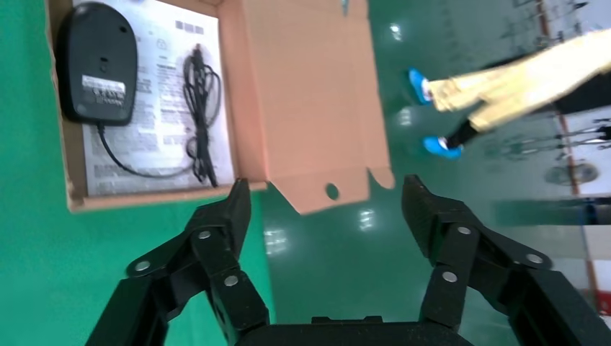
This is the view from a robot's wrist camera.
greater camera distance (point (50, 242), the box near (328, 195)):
The box near (328, 195).
